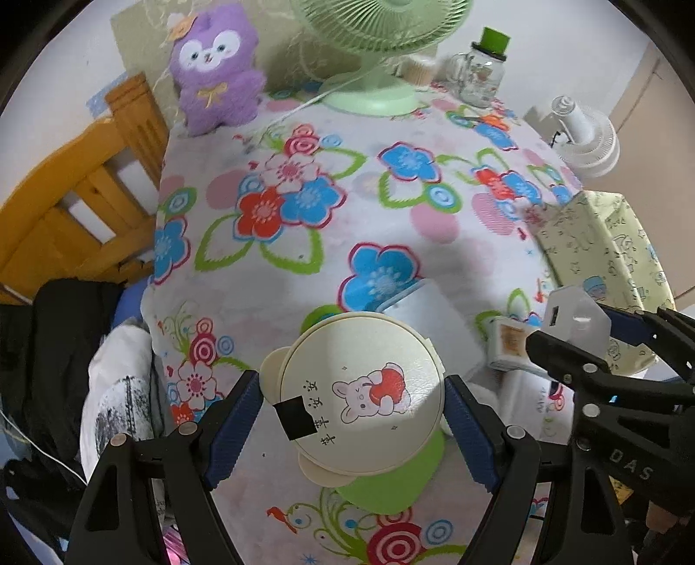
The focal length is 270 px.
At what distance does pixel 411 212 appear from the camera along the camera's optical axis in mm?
268

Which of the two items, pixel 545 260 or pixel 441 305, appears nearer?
pixel 441 305

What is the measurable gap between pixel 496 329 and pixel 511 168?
0.28 m

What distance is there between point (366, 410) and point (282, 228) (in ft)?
0.67

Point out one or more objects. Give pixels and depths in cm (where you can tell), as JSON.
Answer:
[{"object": "orange label", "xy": [508, 343], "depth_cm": 19.9}, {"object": "block", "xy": [573, 317], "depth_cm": 10.5}, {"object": "wooden chair", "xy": [78, 204]}, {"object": "round cream case", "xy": [360, 396], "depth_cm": 10.9}]

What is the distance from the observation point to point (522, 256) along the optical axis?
26.0 centimetres

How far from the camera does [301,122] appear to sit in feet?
1.06

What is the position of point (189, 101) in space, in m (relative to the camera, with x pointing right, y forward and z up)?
(-0.236, 0.252, 0.296)

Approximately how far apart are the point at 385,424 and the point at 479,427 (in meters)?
0.04

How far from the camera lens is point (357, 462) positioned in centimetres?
10.1

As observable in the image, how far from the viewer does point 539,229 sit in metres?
0.28

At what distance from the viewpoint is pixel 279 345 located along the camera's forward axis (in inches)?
8.38

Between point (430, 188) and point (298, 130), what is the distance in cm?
20.3

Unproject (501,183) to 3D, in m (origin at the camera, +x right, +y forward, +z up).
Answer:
(0.210, 0.302, 0.168)

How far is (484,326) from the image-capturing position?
22.8cm

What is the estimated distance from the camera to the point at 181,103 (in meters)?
0.25

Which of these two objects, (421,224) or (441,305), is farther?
(421,224)

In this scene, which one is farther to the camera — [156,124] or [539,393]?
[156,124]
